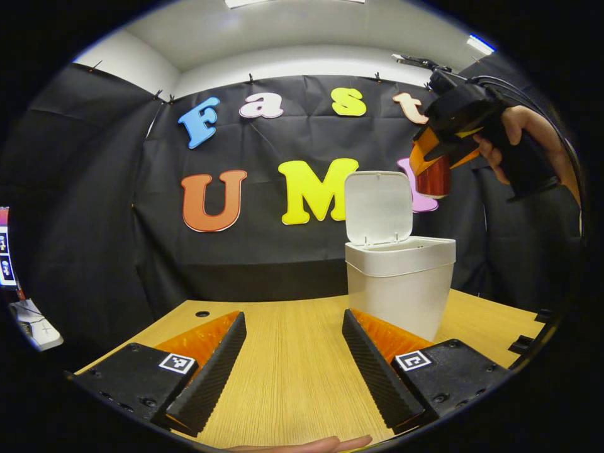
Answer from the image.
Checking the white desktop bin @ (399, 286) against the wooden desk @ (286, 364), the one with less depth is the white desktop bin.
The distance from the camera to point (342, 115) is 82.6 centimetres.
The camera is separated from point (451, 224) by 76.1 centimetres.
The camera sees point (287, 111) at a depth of 81.8 centimetres.
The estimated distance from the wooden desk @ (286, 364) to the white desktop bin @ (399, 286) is 28.5 centimetres.
